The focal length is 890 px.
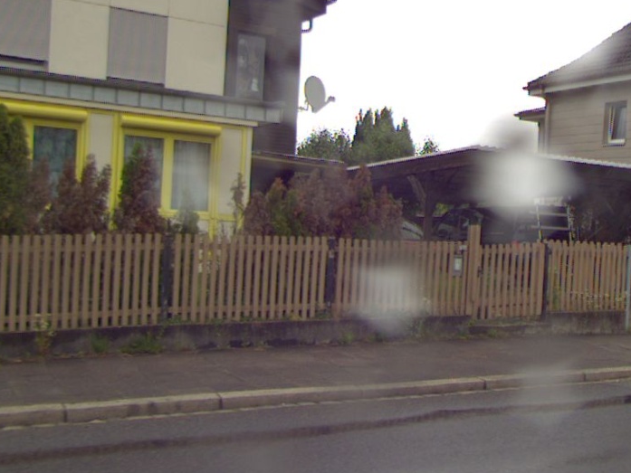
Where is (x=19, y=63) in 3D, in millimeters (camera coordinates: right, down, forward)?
(-5980, -3367, 18569)

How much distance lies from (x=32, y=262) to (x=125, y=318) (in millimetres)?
1115

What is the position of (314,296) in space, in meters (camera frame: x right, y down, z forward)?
(0.00, 0.70, 10.93)

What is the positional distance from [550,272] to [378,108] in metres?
19.4

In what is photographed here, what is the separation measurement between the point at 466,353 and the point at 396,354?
0.89m

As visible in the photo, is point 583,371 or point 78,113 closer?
point 583,371

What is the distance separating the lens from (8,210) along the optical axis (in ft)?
32.9

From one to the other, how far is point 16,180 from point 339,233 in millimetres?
3855

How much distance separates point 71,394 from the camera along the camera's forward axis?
7.39m

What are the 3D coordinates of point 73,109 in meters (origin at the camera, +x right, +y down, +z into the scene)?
(-4.34, -2.20, 16.44)

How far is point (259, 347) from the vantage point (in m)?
9.98

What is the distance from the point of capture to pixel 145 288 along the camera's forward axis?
1062 centimetres

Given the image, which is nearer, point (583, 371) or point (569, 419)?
point (583, 371)

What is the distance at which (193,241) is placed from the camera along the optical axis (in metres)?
10.2

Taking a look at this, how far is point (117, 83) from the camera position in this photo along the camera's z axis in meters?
16.8

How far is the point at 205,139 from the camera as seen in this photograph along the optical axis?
17.7 m

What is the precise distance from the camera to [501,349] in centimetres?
1053

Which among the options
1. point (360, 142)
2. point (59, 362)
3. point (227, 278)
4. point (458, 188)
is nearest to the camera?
point (59, 362)

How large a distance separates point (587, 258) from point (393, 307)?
347cm

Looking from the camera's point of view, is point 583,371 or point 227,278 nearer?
point 583,371

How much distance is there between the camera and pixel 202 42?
20107 millimetres

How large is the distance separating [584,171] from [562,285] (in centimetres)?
686

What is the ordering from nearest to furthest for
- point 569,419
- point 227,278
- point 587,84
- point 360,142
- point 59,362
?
point 59,362 < point 227,278 < point 569,419 < point 360,142 < point 587,84
